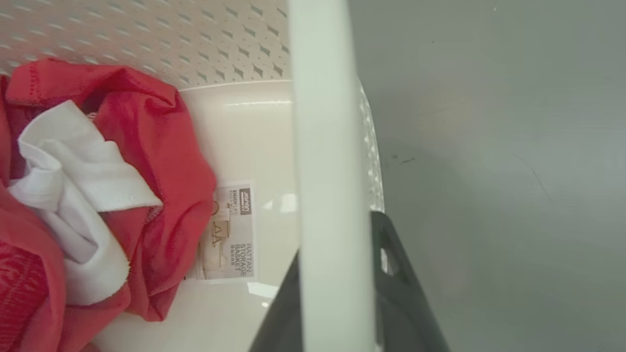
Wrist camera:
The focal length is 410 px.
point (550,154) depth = 30 centimetres.
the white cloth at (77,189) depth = 21 centimetres.
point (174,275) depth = 23 centimetres.
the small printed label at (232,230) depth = 24 centimetres.
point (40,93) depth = 22 centimetres.
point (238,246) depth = 24 centimetres.
